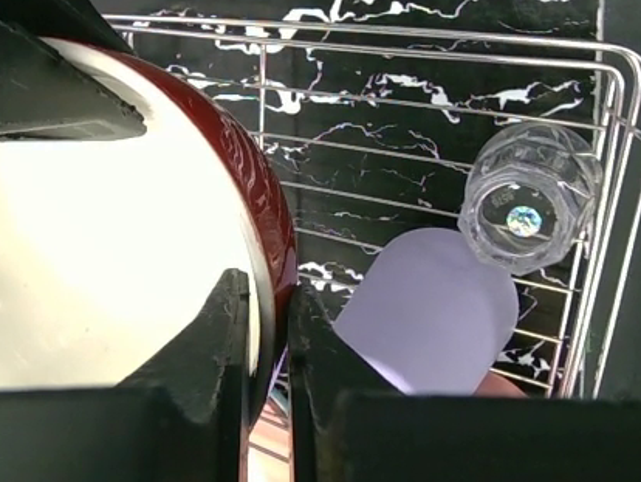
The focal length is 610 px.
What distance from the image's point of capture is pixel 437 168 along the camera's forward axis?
1.165 ft

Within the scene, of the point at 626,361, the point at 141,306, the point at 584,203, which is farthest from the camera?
the point at 626,361

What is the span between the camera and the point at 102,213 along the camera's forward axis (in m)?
0.17

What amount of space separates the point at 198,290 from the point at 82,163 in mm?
49

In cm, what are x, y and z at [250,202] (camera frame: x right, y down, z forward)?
(-1.4, -0.8, 12.0)

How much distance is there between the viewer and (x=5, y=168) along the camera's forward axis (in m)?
0.16

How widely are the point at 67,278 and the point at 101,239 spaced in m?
0.02

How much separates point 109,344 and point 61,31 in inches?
3.62

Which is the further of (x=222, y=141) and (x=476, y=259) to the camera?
(x=476, y=259)

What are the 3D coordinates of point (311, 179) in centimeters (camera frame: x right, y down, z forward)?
(-0.6, -4.1, 40.0)

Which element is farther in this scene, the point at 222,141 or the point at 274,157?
the point at 274,157

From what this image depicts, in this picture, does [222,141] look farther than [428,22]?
No

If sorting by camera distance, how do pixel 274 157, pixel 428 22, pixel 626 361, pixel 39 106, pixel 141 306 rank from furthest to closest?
pixel 274 157 → pixel 626 361 → pixel 428 22 → pixel 141 306 → pixel 39 106

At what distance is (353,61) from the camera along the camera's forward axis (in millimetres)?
355

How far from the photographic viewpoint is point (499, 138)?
0.986ft

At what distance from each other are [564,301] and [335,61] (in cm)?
19.1

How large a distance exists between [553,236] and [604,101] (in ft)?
0.30

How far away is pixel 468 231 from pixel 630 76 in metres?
0.11

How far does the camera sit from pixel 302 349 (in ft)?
0.32

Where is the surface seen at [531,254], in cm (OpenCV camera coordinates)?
(8.9, 0.6, 26.2)

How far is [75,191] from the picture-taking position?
0.557ft

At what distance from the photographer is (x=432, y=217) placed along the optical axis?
1.207 feet

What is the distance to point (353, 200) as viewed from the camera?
0.39 m
